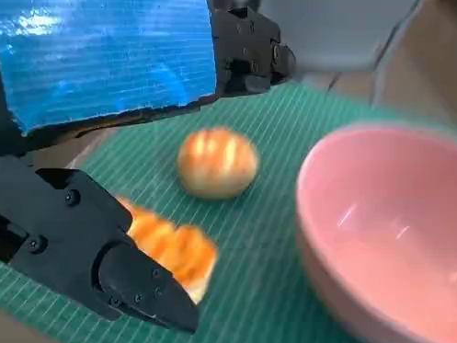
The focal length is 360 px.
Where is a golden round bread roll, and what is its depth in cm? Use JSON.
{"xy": [217, 157], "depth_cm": 32.9}
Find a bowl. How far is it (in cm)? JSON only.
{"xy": [405, 210], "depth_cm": 32.1}
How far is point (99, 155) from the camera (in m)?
0.376
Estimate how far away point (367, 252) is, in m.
0.306
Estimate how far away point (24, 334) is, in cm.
25.2
